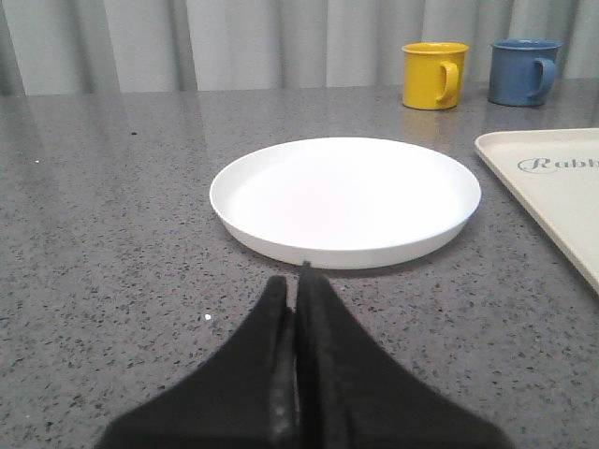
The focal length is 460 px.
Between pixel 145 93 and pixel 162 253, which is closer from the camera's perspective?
pixel 162 253

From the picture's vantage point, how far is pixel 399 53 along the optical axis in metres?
0.686

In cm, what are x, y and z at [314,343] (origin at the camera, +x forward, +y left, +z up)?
(8.8, -0.3, -2.7)

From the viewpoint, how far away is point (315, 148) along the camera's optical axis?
1.343 ft

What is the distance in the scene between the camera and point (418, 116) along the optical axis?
1.762 ft

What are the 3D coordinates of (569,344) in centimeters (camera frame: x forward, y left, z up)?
(20.2, -11.7, -6.2)

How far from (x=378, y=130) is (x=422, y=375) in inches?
13.41

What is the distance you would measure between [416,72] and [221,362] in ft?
1.720

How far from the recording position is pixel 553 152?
40.6 cm

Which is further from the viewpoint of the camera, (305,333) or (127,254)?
(127,254)

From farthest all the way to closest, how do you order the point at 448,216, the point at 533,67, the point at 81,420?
the point at 533,67 → the point at 448,216 → the point at 81,420

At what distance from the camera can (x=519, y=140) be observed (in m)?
0.422

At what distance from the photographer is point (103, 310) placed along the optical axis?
0.237 metres

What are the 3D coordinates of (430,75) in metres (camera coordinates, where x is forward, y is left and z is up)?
(0.536, -0.152, 0.149)

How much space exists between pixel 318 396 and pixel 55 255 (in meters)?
0.262

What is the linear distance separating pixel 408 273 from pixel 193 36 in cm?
54.2

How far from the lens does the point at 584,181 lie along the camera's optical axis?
1.135ft

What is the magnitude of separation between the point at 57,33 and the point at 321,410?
2.472 feet

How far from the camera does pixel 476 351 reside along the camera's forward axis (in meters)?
0.201

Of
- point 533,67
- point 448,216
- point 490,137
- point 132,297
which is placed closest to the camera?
point 132,297

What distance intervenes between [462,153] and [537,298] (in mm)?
214

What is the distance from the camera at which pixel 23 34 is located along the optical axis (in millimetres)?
674

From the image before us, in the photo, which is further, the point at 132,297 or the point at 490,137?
the point at 490,137
